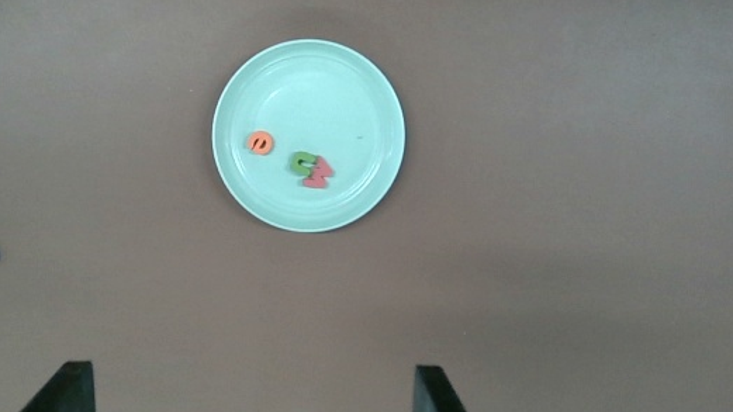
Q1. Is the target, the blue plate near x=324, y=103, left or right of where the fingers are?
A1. right

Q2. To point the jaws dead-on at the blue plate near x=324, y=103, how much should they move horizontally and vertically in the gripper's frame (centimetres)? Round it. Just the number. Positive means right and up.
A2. (5, 9)

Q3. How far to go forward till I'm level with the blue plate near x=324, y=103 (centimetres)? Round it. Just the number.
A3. 43

